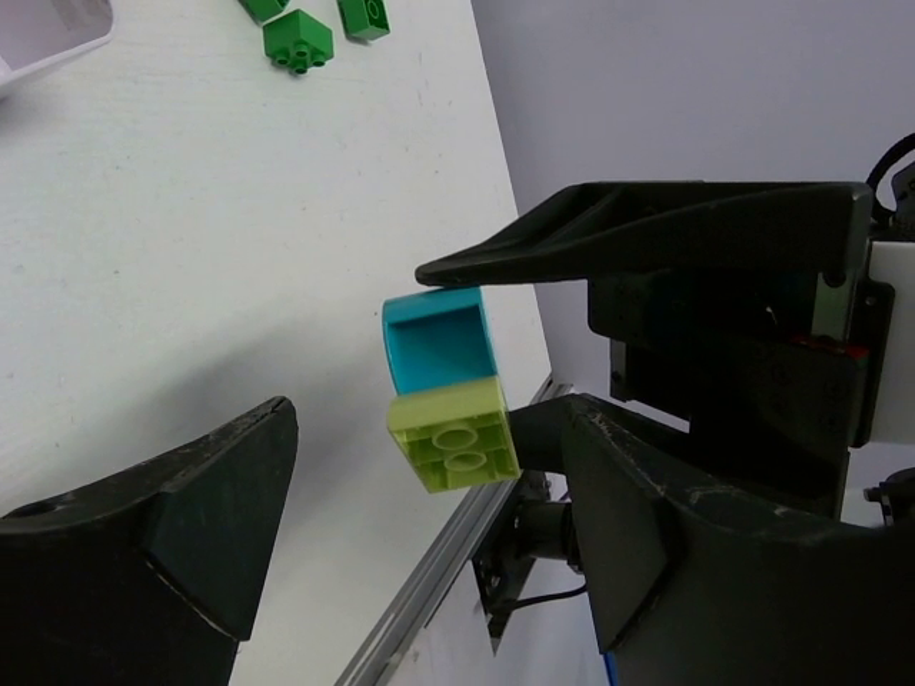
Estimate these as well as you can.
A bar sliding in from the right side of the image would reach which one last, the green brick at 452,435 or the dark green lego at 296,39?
the dark green lego
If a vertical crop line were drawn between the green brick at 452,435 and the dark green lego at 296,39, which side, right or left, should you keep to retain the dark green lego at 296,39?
left
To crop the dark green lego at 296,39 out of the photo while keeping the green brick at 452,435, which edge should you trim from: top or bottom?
top
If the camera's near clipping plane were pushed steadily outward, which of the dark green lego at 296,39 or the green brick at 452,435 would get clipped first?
the green brick
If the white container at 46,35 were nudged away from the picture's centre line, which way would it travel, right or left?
left
